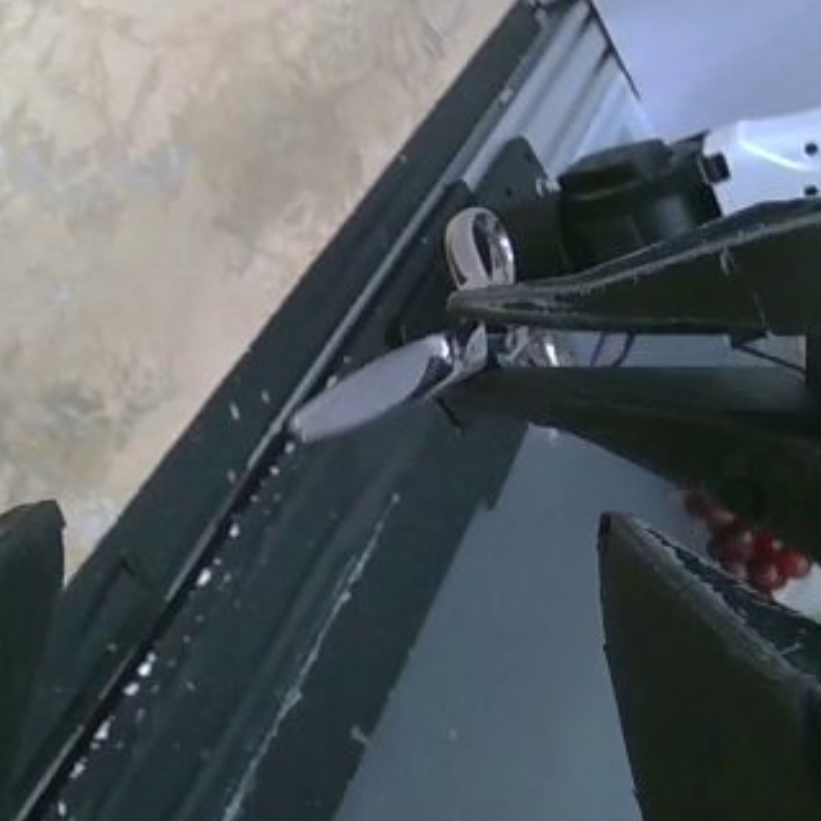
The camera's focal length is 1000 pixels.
Relative to my fingertips, how far to the side is the scissors in centimetres? Leave out the unit. Use signs: + is right. 1.5
How far ahead of your fingertips is the scissors, counting only the way the gripper faces in centimetres? Leave out the unit. 5.7
